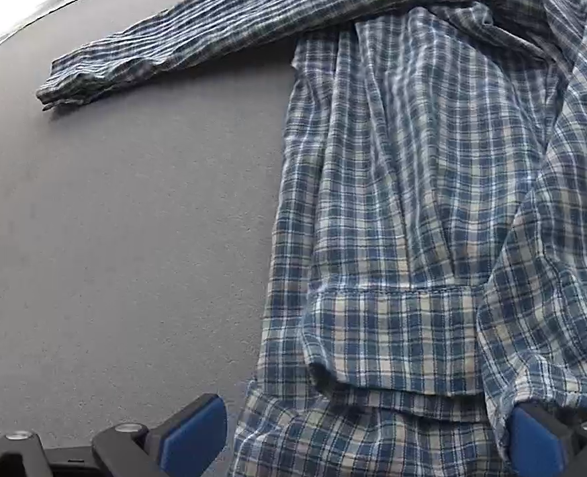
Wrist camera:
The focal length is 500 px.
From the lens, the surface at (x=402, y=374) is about 171 millimeters away.
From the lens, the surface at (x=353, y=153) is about 251 millimeters away.
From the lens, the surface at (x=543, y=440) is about 95 millimeters away.
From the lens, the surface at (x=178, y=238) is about 262 millimeters away.
